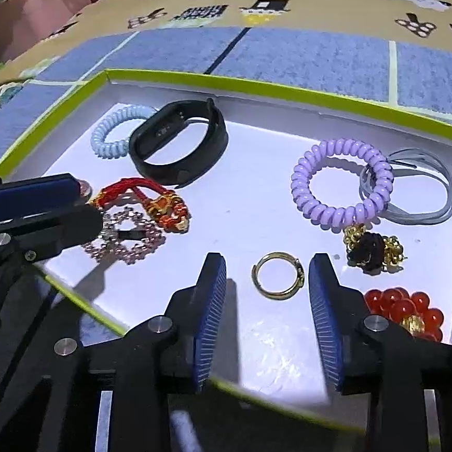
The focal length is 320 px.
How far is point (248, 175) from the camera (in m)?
0.180
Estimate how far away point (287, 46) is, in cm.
28.5
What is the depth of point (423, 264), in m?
0.135
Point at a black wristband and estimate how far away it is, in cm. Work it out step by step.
Position in the image: (156, 131)
Opposite edges: (138, 170), (222, 114)
Size in the image = √((222 - 138)² + (170 - 114)²) = 101 px
True size ≈ 6.1 cm
Distance = focal length × true size / size in the image = 320 × 6.1 / 101 = 19.3 cm
